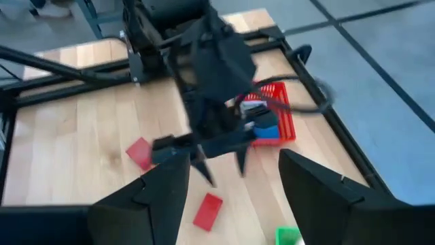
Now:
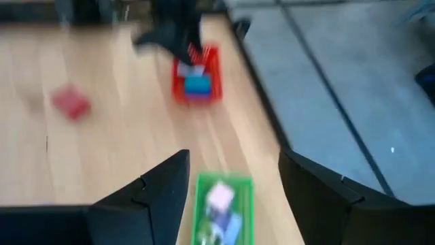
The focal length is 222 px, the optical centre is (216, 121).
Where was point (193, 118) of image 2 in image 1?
[263, 162]
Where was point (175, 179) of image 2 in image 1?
on the gripper
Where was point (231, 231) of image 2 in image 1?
out of view
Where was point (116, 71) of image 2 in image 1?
[182, 119]
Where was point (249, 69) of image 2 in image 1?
[318, 102]
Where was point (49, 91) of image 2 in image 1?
[126, 145]
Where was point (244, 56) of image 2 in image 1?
[311, 89]
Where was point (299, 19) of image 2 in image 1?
[358, 34]
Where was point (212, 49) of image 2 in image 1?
[276, 90]
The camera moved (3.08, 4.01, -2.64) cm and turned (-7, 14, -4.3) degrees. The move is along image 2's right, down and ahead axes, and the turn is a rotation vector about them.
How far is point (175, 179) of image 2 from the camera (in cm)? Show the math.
Same point in image 1: it moves with the camera, so can't triangulate
Estimated depth ≈ 7.9 cm
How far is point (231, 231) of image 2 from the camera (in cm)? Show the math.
Same point in image 1: out of view, so can't triangulate
Estimated depth ≈ 39.2 cm
